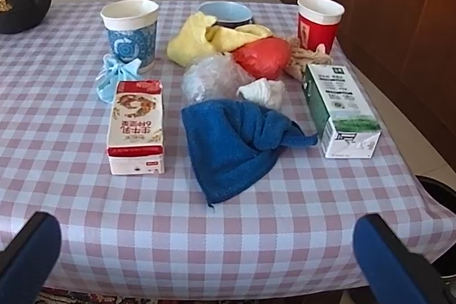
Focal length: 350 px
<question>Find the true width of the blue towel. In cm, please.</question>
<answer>10.1 centimeters.</answer>
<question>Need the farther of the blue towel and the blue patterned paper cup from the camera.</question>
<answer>The blue patterned paper cup.</answer>
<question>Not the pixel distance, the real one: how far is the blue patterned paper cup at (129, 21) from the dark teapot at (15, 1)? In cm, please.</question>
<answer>27.6 centimeters.</answer>
